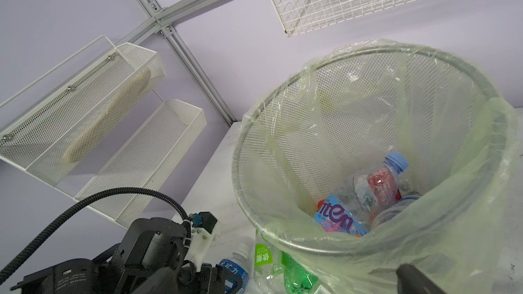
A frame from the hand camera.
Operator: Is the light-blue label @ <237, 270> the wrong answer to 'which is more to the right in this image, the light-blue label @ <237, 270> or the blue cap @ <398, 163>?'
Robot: yes
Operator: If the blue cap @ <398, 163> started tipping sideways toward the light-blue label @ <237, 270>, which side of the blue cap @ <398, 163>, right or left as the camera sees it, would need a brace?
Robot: left
